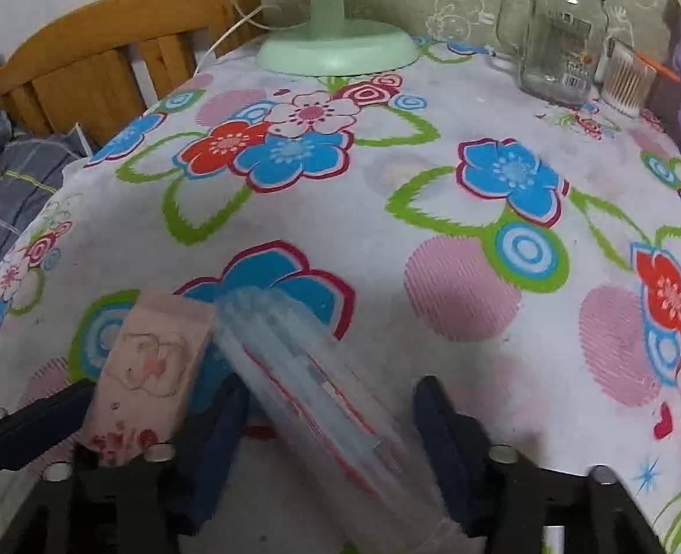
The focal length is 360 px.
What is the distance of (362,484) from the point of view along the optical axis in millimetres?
104

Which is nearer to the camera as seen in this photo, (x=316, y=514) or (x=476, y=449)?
(x=476, y=449)

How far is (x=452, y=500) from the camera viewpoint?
0.074m

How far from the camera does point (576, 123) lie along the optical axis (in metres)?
0.250

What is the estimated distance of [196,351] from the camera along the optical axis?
126 mm

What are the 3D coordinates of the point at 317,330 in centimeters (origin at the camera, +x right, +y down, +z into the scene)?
(-0.9, 2.1, 13.8)

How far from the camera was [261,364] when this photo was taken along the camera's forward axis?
0.422 feet

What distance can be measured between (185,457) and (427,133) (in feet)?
0.746

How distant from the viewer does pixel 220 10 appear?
378 mm

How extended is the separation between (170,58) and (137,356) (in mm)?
558

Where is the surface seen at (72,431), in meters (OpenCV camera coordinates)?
(-0.103, 0.058, 0.101)

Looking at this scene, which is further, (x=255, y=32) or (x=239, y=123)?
(x=255, y=32)

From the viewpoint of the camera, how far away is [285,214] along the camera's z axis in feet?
0.592

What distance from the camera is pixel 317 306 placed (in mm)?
147

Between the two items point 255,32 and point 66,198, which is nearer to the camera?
point 66,198

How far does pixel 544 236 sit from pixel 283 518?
0.175 metres

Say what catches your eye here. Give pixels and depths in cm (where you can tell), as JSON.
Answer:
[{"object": "clear plastic-wrapped pack", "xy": [312, 395]}, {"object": "wipes", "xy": [154, 360], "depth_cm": 12.2}]

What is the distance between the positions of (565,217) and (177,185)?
232 mm
